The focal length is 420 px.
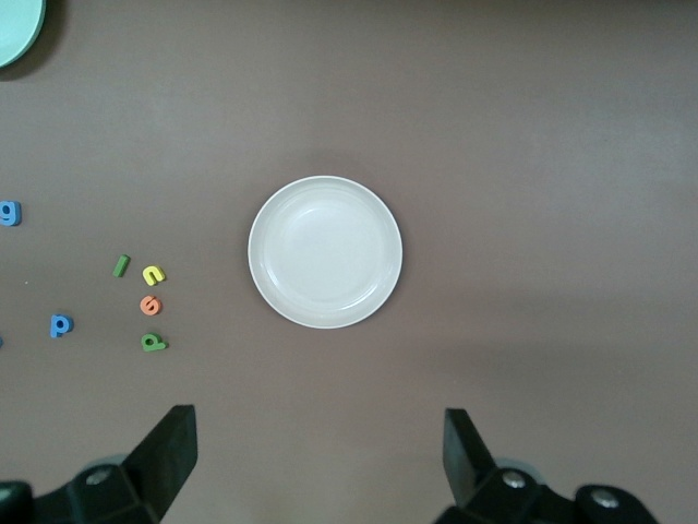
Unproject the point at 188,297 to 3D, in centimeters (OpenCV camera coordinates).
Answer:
(-22.6, 4.7, 58.3)

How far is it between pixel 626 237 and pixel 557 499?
1.817ft

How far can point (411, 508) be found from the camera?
0.622 m

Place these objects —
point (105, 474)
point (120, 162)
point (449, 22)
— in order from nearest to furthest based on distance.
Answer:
point (105, 474), point (449, 22), point (120, 162)

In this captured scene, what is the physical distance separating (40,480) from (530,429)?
73.1 cm

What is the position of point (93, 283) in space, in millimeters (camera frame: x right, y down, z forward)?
(-360, 27, 582)

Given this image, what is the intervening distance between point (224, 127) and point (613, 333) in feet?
1.936

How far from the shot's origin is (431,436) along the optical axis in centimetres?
60.2

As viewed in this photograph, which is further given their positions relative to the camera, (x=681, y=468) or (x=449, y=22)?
(x=681, y=468)

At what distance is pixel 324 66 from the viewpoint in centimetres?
52.8

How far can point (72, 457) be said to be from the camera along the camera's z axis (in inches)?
24.65

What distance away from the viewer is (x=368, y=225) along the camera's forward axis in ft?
1.811

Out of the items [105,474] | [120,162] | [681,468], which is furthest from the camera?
[681,468]

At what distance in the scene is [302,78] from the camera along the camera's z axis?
0.531 meters

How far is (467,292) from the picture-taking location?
57.0cm

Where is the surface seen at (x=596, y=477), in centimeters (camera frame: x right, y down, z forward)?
(35.3, 30.9, 60.5)

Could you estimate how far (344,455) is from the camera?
2.008 ft

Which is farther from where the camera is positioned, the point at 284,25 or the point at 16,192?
the point at 16,192

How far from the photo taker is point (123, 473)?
0.112 m

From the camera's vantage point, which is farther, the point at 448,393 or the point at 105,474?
the point at 448,393

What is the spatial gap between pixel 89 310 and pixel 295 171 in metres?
0.350

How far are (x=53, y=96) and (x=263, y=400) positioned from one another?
1.610 ft

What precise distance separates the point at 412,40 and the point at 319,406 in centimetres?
50.2
